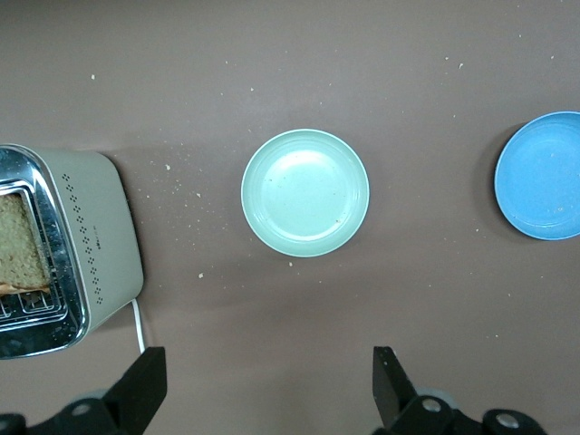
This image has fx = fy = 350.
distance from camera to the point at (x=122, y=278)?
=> around 19.8 in
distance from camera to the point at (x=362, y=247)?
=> around 22.8 in
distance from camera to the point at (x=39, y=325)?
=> around 16.1 in
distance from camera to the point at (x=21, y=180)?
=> around 15.1 in
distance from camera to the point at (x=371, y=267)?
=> around 23.0 in
